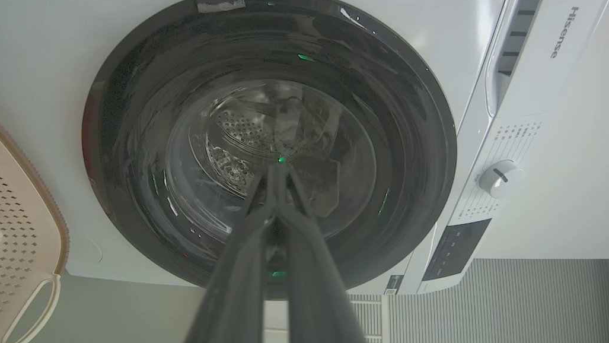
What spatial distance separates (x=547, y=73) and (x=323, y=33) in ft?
0.958

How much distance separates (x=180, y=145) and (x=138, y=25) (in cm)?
17.3

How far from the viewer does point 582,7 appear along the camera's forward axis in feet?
1.037

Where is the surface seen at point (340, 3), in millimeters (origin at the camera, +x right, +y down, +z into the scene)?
(35, -165, 278)

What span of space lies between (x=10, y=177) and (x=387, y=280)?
2.297 ft

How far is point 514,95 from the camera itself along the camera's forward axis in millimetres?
385

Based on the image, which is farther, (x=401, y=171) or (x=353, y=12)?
(x=401, y=171)

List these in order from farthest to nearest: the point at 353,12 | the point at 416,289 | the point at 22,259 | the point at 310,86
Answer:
the point at 416,289 > the point at 22,259 > the point at 310,86 > the point at 353,12

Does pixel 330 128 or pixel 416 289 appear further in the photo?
pixel 416 289

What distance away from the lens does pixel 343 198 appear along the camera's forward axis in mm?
469

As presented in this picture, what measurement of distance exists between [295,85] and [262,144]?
0.384 ft

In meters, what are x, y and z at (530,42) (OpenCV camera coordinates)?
(0.262, -0.150, 0.339)

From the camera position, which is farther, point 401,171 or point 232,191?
point 232,191

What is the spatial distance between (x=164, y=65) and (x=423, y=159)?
1.093ft

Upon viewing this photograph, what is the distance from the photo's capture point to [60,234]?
0.440 meters

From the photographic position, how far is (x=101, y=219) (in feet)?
1.628

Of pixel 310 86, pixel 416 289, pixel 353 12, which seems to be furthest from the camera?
pixel 416 289

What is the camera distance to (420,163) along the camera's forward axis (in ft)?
1.275

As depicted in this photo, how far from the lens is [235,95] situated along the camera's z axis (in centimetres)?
37.5

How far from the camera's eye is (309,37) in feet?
0.961

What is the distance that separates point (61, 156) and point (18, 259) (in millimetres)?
190

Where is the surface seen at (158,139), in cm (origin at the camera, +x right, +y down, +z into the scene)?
(-19.9, -4.4, 37.9)

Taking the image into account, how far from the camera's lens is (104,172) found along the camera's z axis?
0.388m
